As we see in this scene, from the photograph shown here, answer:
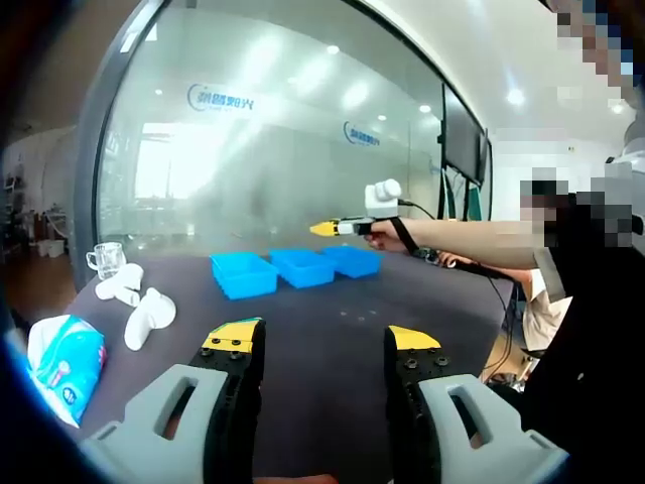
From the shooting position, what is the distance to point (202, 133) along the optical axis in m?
0.535

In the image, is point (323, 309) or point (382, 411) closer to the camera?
point (382, 411)

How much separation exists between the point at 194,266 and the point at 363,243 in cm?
77.3

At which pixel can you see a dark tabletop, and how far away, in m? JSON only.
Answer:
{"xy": [334, 304], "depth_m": 0.421}

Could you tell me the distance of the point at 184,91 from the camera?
45.3cm

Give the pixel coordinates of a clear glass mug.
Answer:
(105, 260)

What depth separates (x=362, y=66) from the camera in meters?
0.848

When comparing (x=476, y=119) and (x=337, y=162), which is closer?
(x=337, y=162)

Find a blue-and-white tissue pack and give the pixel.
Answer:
[62,365]

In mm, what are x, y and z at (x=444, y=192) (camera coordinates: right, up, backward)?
(533, 191, -853)

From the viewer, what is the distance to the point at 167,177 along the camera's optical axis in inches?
19.67

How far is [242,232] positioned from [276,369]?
0.548 metres

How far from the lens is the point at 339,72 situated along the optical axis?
77.7 cm

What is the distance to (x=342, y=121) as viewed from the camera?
844 millimetres

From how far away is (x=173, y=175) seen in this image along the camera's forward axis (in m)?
0.511

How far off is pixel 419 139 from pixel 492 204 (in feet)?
7.619

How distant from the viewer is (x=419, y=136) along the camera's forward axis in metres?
1.226

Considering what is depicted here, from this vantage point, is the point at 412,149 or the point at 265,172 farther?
the point at 412,149

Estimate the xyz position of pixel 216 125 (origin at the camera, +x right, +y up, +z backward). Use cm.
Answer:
(-36.0, 35.0, -55.5)

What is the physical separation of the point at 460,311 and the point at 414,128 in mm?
1200
